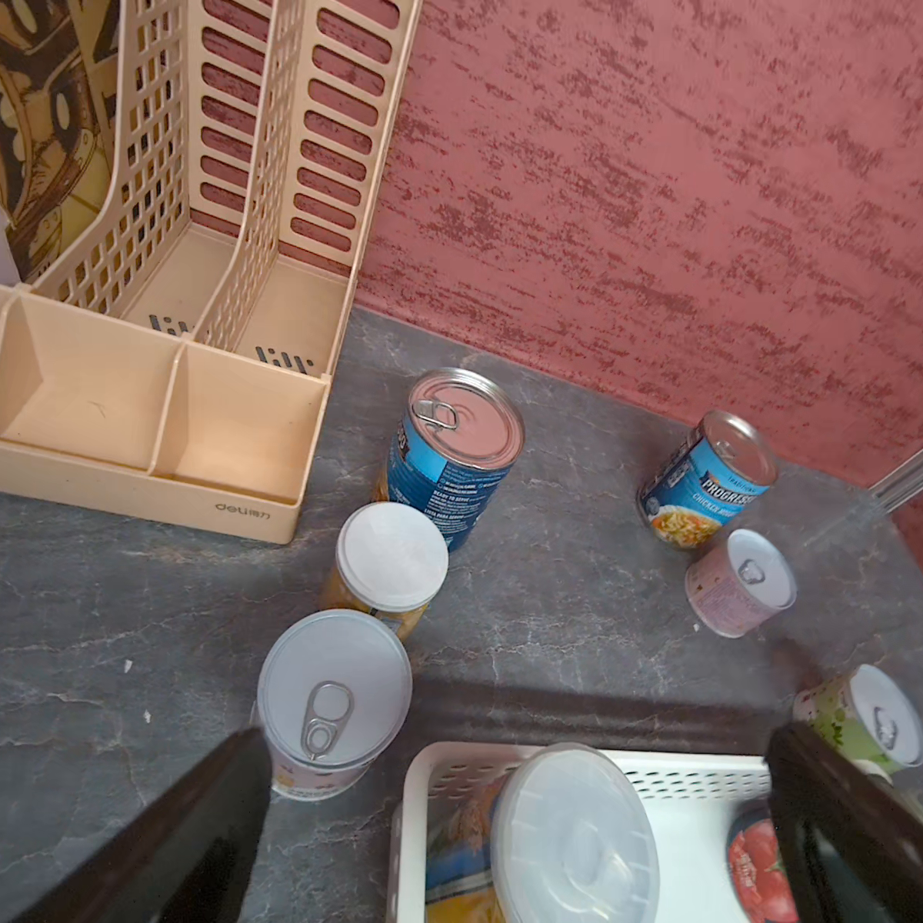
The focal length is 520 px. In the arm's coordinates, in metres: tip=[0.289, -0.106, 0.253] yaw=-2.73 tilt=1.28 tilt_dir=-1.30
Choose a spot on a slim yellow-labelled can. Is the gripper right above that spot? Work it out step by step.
Slim yellow-labelled can: pixel (571, 832)
Going straight down, the gripper lands at: (303, 910)
Offset right in the picture ≈ 0.069 m
Offset up in the picture ≈ 0.011 m
Picture right, in the arm's axes = (cos(yaw), sin(yaw)) = (cos(-2.73), sin(-2.73)) = (-0.916, -0.400)
Picture up, in the arm's axes = (-sin(yaw), cos(yaw)) = (0.400, -0.916)
Move = offset right * picture right + offset up * picture up = 0.069 * (-0.916, -0.400) + 0.011 * (0.400, -0.916) = (-0.059, -0.038) m
New position = tip + move = (0.289, -0.106) + (-0.059, -0.038) = (0.230, -0.144) m
Length of the move = sqrt((-0.059)^2 + (-0.038)^2) = 0.070 m
Lined up (within 0.02 m)? 0.070 >= 0.02, so no
